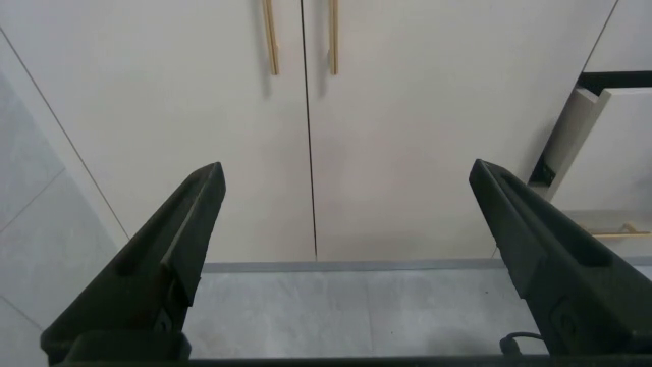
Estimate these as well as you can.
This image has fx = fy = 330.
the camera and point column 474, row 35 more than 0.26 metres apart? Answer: yes
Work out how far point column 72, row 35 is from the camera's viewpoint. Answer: roughly 0.440 metres
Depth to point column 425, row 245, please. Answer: roughly 0.733 metres
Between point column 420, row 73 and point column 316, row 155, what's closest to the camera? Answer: point column 420, row 73
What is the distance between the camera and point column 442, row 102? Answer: roughly 0.513 metres
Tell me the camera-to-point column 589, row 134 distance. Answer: roughly 0.467 metres
